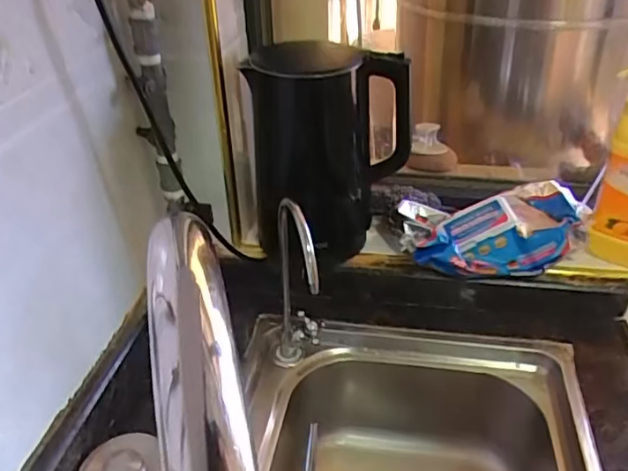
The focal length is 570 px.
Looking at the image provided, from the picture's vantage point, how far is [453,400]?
740mm

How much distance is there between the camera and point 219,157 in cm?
75.1

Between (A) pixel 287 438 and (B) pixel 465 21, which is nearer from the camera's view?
(A) pixel 287 438

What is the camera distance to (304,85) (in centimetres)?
67.2

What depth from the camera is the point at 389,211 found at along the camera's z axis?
2.695 feet

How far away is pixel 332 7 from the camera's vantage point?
243.2cm

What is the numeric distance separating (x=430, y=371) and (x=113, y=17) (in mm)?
560

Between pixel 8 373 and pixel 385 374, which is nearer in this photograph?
pixel 8 373

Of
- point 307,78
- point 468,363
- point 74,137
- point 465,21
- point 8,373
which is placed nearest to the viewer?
point 8,373

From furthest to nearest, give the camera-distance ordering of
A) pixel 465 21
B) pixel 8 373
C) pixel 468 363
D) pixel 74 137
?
pixel 465 21 → pixel 468 363 → pixel 74 137 → pixel 8 373

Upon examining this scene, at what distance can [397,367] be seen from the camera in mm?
738

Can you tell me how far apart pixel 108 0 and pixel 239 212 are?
314 millimetres

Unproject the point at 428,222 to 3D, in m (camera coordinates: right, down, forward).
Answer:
(0.164, -0.018, 0.815)

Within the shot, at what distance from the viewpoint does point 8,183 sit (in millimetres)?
475

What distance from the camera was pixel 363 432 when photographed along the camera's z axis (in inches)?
30.56

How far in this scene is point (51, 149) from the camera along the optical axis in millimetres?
520

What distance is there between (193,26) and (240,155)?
7.68 inches

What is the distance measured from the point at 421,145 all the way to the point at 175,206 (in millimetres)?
496

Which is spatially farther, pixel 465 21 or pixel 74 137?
pixel 465 21

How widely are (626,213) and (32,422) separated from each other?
0.70m

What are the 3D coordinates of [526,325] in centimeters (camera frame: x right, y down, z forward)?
(29.0, 12.4, 77.2)

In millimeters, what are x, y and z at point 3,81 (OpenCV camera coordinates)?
(-242, -120, 456)

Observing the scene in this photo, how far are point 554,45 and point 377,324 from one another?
2.156ft
